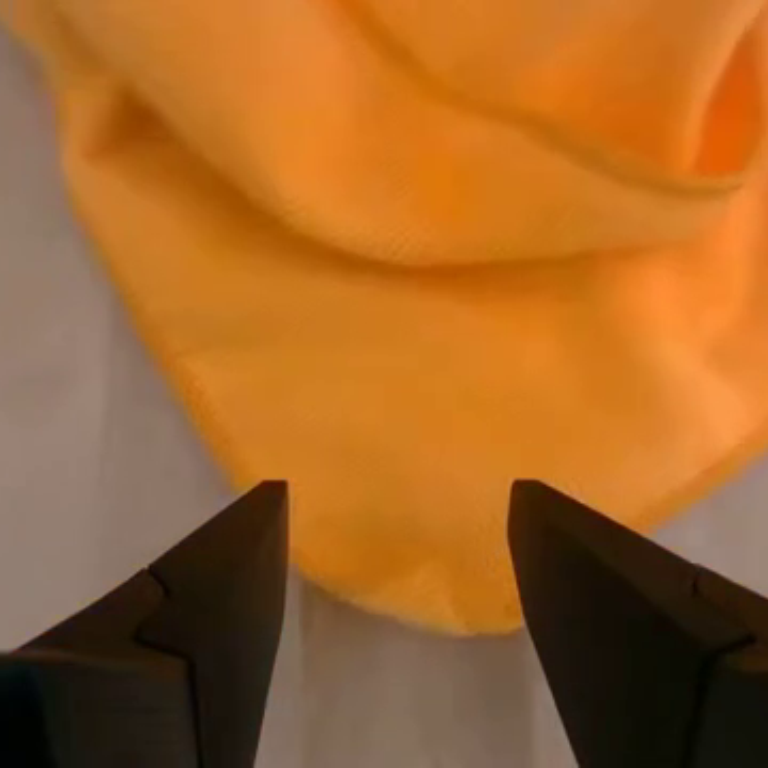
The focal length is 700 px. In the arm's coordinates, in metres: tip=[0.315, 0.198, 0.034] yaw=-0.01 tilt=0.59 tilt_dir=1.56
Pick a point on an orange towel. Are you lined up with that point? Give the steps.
Orange towel: at (517, 237)
Spot straight below the gripper: (391, 519)
Offset right in the picture ≈ 0.029 m
Offset up in the picture ≈ 0.063 m
Picture right, in the arm's axes = (cos(yaw), sin(yaw)) = (cos(-0.01), sin(-0.01)) = (1.000, -0.010)
Picture up, in the arm's axes = (-sin(yaw), cos(yaw)) = (0.010, 1.000)
Move = offset right × picture right + offset up × picture up = 0.029 × (1.000, -0.010) + 0.063 × (0.010, 1.000) = (0.030, 0.063) m
New position = tip + move = (0.315, 0.198) + (0.030, 0.063) = (0.345, 0.261) m
Distance to move = √(0.030² + 0.063²) = 0.070 m
Lined up (within 0.02 m)? 0.070 ≥ 0.02, so no
